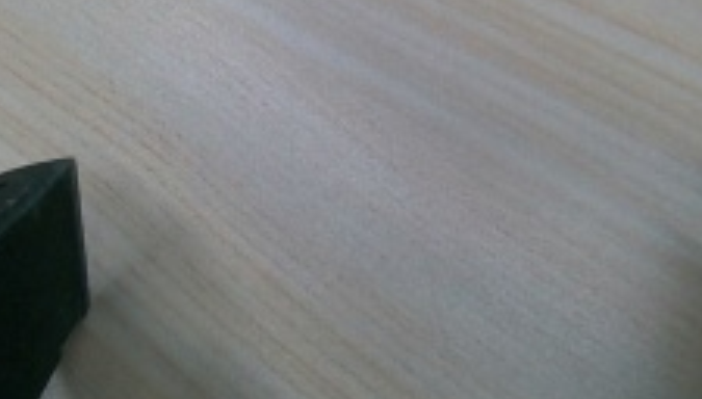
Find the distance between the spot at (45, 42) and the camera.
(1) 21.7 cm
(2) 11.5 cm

(2) 11.5 cm

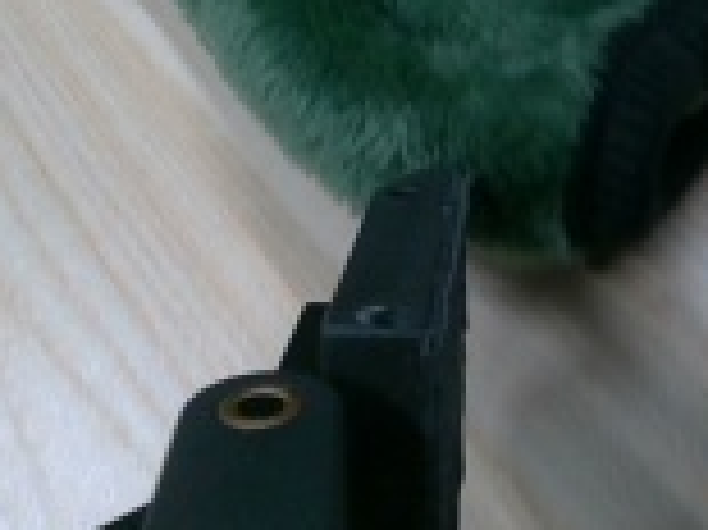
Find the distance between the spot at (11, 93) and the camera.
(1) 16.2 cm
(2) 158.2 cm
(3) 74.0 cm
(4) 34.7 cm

(1) 16.2 cm

